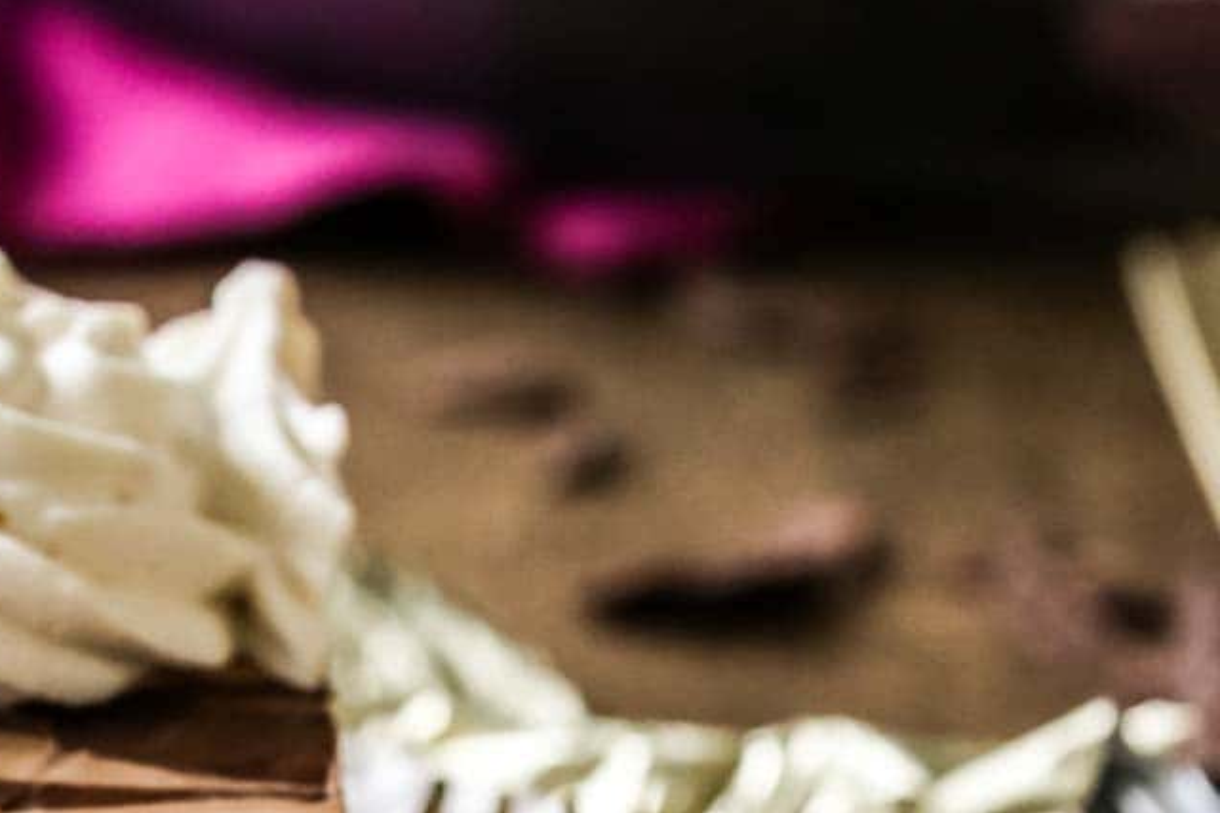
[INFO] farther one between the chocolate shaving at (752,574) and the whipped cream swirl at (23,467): The chocolate shaving.
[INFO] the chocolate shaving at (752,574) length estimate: 3.0 cm.
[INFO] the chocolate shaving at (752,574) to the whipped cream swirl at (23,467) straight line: 13.4 cm.
